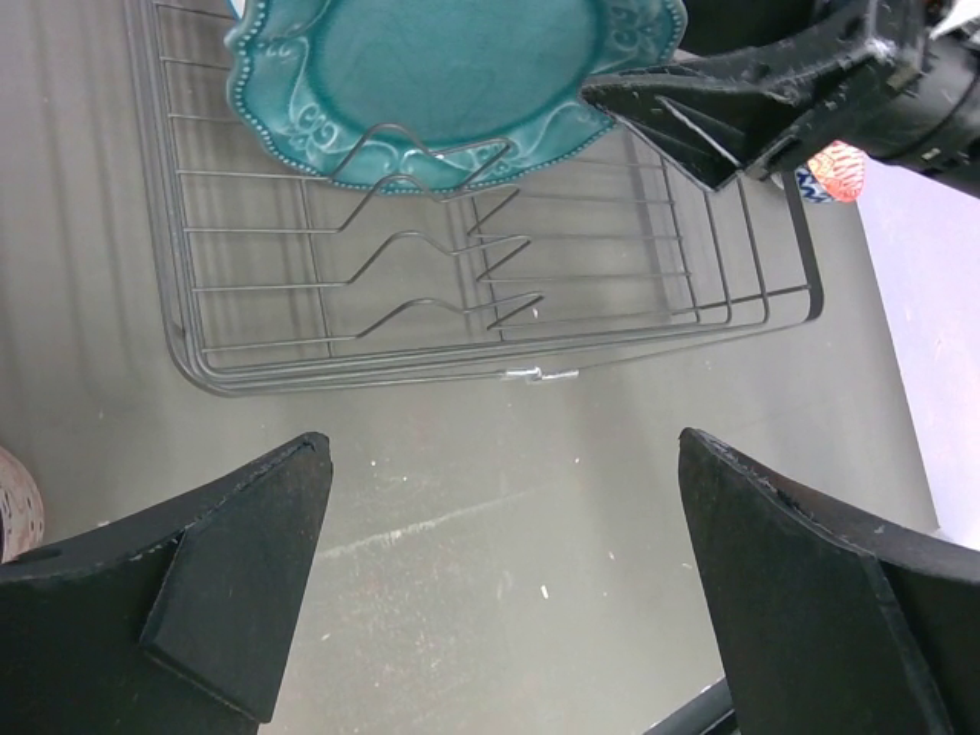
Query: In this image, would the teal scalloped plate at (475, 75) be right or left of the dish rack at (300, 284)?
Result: right
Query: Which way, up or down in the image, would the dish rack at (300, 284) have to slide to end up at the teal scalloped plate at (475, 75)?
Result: up
